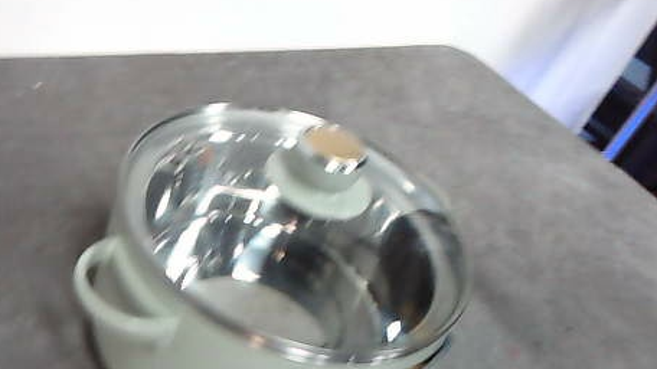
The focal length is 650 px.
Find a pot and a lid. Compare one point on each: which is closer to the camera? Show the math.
Pot: at (260, 363), depth ≈ 35.5 cm
Lid: at (287, 235), depth ≈ 52.1 cm
Comparison: 35.5 < 52.1
Closer to the camera: pot
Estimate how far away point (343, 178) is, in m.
0.39
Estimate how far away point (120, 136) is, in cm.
67.7
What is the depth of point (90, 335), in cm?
49.0
